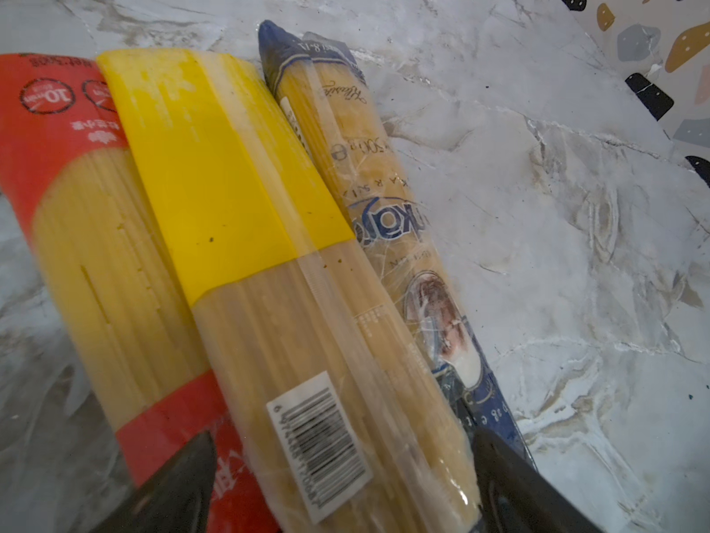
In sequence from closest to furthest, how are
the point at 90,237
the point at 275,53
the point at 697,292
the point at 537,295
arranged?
the point at 90,237 < the point at 275,53 < the point at 537,295 < the point at 697,292

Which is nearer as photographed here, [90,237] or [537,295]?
[90,237]

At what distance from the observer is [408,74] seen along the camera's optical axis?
9.78 inches

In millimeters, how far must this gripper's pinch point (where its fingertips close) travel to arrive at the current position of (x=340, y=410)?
16

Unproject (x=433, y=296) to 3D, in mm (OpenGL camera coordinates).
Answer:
(39, -15, -149)

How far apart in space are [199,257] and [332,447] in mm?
85

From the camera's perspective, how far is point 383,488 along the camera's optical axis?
0.329ft

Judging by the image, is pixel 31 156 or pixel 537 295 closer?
pixel 31 156

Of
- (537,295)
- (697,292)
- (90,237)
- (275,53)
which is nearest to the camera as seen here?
(90,237)

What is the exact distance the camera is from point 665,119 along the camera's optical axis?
347mm

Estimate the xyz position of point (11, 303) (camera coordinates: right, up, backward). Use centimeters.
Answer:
(-16.5, -1.6, -13.8)

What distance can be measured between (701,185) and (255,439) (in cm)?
41.1

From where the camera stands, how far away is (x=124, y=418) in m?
0.111

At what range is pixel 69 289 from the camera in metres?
0.121

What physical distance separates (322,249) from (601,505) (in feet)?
0.684

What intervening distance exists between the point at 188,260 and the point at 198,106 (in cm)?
8.2

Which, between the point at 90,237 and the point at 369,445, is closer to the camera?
the point at 369,445

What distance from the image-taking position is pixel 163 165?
0.440ft

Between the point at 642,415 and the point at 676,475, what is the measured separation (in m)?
0.035

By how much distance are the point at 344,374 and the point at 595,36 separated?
19.30 inches

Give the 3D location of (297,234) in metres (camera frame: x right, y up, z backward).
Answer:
(-0.026, 0.013, -0.134)

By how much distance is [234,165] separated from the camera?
0.468 ft

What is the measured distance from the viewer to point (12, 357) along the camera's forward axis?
0.429 ft

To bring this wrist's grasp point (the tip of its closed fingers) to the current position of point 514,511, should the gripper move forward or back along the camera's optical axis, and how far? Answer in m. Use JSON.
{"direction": "back", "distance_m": 0.020}

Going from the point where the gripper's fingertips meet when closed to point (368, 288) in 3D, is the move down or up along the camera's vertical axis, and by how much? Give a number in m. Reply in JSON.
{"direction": "up", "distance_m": 0.045}

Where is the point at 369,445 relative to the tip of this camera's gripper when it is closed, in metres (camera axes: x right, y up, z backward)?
(0.009, -0.005, -0.013)

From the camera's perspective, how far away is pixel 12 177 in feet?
0.424
